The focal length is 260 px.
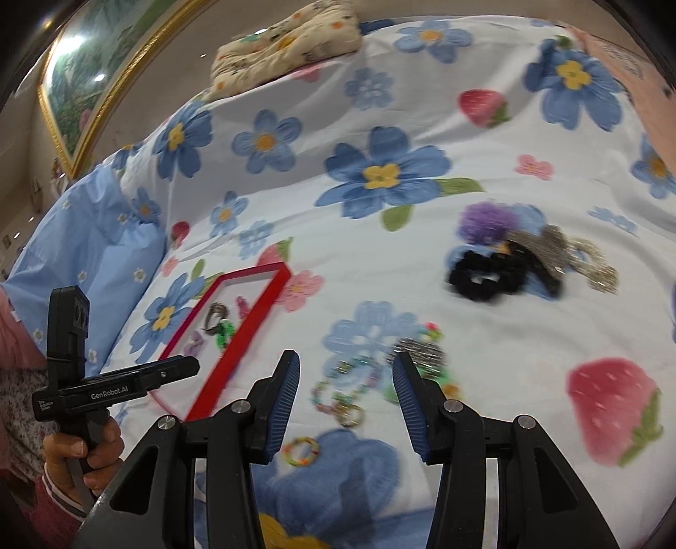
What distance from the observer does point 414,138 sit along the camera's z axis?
48.2 centimetres

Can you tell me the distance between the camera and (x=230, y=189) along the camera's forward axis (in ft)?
2.055

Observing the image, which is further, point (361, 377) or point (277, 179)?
point (277, 179)

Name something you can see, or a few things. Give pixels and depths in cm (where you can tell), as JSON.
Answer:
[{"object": "patterned cushion", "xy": [287, 47]}, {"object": "small bead ring", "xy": [301, 452]}, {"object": "blue pillow", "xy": [85, 245]}, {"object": "tray", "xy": [245, 342], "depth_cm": 33.1}]

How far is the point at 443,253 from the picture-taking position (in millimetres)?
306

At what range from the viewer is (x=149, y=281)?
27.22 inches

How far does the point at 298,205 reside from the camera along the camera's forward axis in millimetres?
555

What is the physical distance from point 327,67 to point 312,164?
24.6 centimetres

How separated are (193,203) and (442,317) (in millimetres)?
757

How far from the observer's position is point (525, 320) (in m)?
0.197

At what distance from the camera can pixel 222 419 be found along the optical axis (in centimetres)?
6.8

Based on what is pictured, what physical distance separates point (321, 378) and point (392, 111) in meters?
0.539

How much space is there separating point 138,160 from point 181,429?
3.286ft

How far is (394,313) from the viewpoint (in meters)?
0.277

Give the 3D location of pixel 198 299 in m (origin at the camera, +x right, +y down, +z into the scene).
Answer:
(-0.319, 0.022, 0.512)

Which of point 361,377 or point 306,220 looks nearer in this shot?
point 361,377

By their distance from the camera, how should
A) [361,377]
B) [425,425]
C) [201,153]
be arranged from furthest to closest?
[201,153], [361,377], [425,425]

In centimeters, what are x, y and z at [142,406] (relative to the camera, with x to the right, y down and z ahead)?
(-34.1, 19.9, 30.9)
